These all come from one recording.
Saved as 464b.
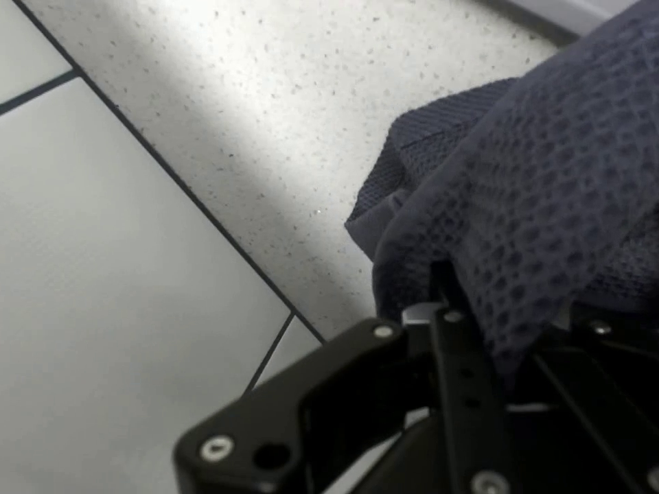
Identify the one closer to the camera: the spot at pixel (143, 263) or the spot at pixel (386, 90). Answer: the spot at pixel (386, 90)
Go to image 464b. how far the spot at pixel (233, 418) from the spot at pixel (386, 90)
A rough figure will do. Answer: 7 inches
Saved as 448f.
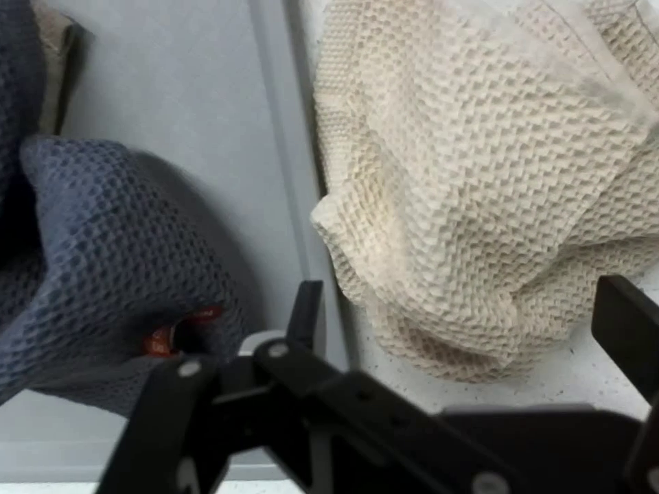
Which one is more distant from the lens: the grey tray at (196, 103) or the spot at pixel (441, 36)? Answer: the grey tray at (196, 103)
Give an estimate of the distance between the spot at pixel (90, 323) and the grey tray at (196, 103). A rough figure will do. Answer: 5 inches
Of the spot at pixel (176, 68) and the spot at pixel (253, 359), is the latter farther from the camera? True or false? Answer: false
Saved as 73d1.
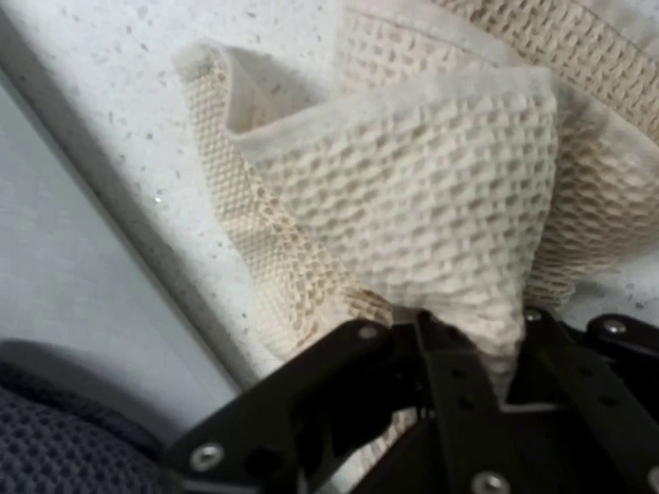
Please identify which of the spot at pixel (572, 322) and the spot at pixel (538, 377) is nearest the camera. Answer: the spot at pixel (538, 377)
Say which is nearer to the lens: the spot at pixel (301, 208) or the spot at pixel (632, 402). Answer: the spot at pixel (632, 402)
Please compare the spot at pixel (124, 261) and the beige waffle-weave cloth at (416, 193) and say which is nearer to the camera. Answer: the beige waffle-weave cloth at (416, 193)
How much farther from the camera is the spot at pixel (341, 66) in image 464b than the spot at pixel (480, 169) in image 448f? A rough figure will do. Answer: 3 inches
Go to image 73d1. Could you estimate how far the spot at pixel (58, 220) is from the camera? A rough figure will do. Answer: 8 inches
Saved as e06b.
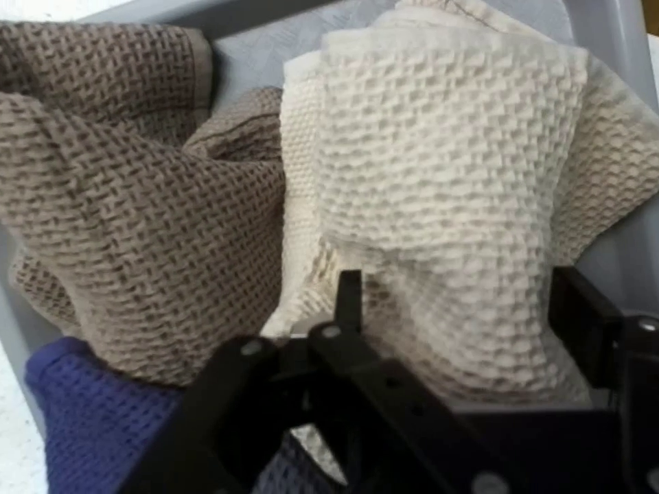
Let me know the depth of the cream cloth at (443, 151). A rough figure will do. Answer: 6 inches
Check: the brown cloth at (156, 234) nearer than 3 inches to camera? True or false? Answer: false
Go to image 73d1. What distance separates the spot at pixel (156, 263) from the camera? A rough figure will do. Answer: 8 inches
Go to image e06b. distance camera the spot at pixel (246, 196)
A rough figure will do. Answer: 7 inches
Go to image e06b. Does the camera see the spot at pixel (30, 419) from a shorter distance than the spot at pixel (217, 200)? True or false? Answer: false
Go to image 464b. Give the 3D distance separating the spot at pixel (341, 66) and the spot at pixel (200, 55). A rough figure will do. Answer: 3 inches
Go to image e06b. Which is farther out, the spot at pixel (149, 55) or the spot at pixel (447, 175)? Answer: the spot at pixel (149, 55)
